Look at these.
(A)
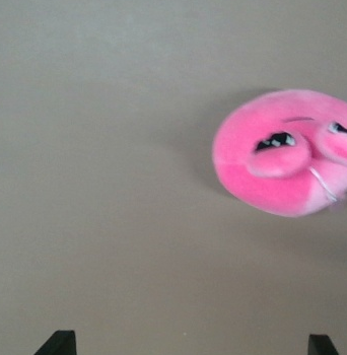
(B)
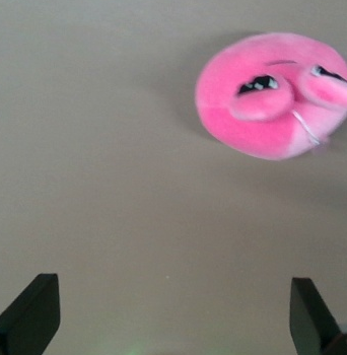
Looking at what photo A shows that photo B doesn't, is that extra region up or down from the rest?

up

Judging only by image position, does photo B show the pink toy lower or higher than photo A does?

higher

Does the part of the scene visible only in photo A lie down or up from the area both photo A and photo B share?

up

